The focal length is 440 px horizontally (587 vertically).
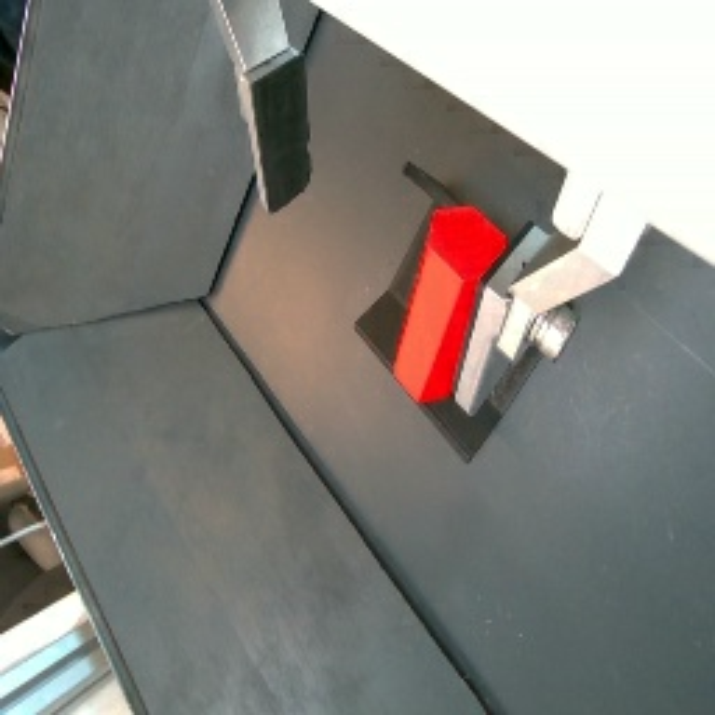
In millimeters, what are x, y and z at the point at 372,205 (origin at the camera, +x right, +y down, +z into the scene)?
(20, -98, 376)

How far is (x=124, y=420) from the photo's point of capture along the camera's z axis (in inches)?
17.11

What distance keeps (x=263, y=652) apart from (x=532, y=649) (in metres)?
0.214

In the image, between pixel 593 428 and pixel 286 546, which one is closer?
pixel 593 428

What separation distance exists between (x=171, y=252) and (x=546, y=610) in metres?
0.424

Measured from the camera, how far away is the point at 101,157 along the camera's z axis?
413 millimetres

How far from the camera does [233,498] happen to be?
0.406m

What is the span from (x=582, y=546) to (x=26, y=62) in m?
0.540

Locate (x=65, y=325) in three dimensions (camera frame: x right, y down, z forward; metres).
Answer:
(-0.317, -0.027, 0.482)

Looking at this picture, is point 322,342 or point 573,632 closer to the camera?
point 573,632

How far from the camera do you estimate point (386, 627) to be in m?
0.366

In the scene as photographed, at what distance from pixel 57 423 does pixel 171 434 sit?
0.119 meters

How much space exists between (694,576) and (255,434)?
1.154 ft

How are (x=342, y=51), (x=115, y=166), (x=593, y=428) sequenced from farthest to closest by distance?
1. (x=115, y=166)
2. (x=342, y=51)
3. (x=593, y=428)

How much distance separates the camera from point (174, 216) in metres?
0.442

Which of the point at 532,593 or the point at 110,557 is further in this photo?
the point at 110,557

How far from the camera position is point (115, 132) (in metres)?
0.405

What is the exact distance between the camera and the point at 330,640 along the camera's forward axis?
0.362m

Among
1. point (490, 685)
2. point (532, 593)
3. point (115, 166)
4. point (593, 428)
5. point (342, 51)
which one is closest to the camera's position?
point (593, 428)

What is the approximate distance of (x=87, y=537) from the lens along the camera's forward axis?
393 millimetres

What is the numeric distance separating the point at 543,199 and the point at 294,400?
0.258m

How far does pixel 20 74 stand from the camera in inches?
14.96

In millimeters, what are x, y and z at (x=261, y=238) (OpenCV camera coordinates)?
(-90, -90, 442)
